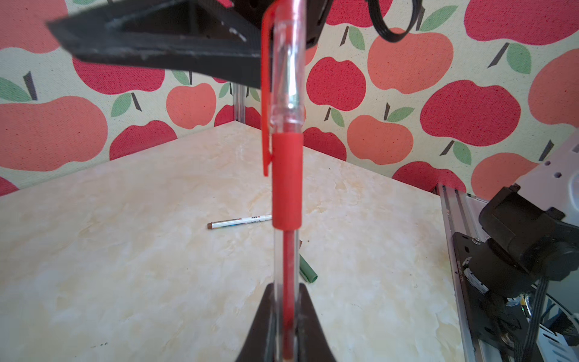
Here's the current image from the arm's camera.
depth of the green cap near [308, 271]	29.3 cm
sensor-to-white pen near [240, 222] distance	36.0 cm
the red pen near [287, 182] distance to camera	6.2 cm
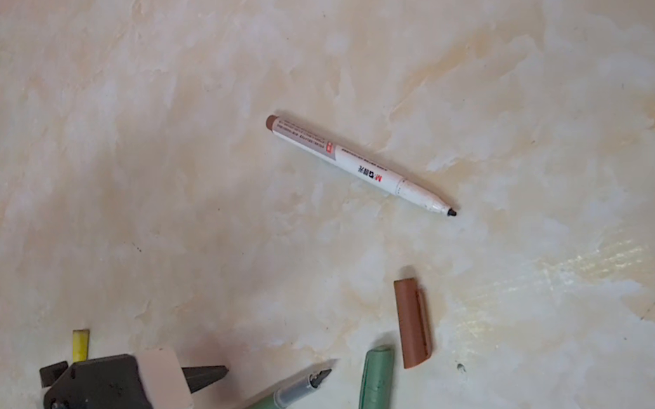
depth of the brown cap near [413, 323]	23.0 cm
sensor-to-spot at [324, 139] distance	27.2 cm
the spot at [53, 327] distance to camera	46.9 cm
